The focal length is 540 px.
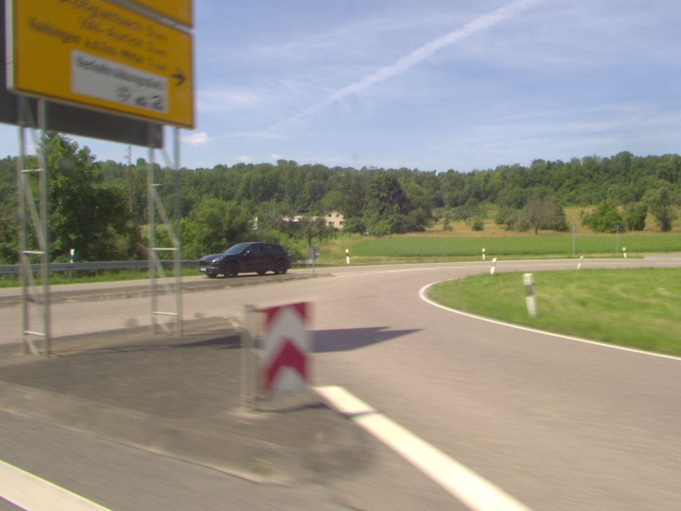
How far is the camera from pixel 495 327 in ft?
34.8

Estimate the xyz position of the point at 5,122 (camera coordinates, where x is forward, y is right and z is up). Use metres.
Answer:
(7.15, -4.11, 1.60)

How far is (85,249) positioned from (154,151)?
22.7 meters

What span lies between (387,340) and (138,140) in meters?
4.91

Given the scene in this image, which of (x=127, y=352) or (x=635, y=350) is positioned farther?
(x=635, y=350)

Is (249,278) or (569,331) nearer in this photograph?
(569,331)

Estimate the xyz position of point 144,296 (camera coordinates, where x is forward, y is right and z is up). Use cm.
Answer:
(1709, -587, -117)

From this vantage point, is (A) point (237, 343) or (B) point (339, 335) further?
(B) point (339, 335)

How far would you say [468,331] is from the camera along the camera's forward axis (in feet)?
33.0

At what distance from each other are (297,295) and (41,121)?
432 inches

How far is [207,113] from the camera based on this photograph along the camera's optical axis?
886 centimetres

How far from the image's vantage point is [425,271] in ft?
103

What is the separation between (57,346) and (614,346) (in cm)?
845

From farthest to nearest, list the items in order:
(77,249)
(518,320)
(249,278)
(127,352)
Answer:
(77,249), (249,278), (518,320), (127,352)

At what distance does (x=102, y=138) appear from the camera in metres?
8.31

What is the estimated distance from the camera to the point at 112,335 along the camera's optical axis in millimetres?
8827

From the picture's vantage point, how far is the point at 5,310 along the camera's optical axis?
13812mm

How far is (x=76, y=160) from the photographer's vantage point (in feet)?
102

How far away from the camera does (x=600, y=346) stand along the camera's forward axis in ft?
27.8

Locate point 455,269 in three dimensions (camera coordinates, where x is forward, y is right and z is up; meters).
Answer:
(33.01, 7.19, -0.86)

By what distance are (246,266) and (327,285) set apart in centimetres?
613

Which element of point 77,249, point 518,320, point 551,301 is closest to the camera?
point 518,320

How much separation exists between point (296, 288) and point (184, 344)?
12.0 m
